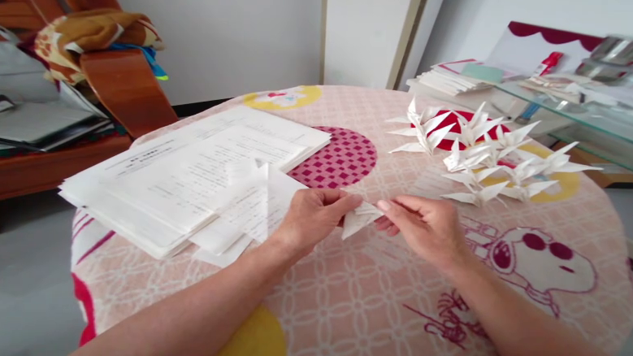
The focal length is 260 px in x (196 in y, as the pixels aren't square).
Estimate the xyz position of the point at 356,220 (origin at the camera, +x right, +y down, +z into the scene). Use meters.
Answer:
(0.048, 0.067, 0.301)

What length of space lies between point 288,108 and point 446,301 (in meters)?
0.576

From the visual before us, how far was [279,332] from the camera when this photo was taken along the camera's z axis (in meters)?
0.260

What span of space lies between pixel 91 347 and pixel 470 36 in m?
1.662

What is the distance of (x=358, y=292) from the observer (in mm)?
290

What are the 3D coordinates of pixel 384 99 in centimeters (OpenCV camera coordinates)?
(18.9, -28.7, 68.5)

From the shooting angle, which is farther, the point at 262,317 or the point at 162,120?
the point at 162,120

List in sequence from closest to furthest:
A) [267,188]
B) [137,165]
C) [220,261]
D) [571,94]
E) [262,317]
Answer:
[262,317], [220,261], [267,188], [137,165], [571,94]

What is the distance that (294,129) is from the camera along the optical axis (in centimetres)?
54.1

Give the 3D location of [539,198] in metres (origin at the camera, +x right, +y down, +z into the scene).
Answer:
(0.369, 0.046, 0.398)

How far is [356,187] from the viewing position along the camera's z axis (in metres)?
0.419

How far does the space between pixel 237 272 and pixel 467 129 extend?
499 millimetres

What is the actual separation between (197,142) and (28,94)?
861 mm

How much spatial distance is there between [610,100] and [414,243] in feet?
2.827

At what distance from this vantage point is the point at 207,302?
0.233 metres

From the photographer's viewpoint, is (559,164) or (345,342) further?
(559,164)

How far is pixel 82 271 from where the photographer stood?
0.324m

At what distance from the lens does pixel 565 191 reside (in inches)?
16.16

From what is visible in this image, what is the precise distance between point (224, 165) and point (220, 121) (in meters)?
0.181

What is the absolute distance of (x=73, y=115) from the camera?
809mm

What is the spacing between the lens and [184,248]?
0.335 metres

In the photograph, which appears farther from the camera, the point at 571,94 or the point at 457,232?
the point at 571,94

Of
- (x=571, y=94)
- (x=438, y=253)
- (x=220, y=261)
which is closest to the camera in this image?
(x=438, y=253)
